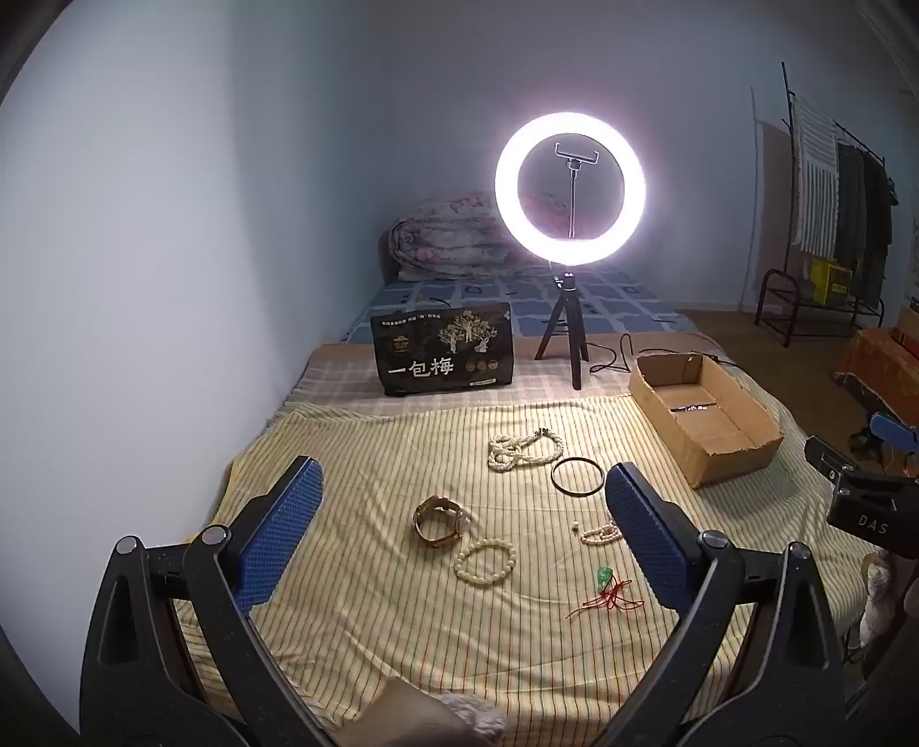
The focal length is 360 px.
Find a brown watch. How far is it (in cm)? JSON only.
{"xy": [438, 520], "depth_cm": 38.3}
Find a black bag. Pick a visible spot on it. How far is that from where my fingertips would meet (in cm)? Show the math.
Where the fingertips would meet: at (459, 455), depth ≈ 13.1 cm
Black bag: at (441, 357), depth ≈ 60.9 cm
Ahead = object depth - fingertip depth = 60.9 - 13.1 = 47.8 cm
Right of the fingertips ≈ -3.2 cm
Down from the fingertips ≈ -4.5 cm
Distance = √(ahead² + right² + down²) = √(47.8² + (-3.2)² + (-4.5)²) = 48.1 cm
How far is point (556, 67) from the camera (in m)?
1.288
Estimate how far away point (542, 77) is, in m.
1.323
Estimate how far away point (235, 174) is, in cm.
43.4
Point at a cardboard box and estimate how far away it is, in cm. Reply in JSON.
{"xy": [704, 423], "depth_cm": 47.6}
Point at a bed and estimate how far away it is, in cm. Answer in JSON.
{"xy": [402, 644], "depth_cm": 24.8}
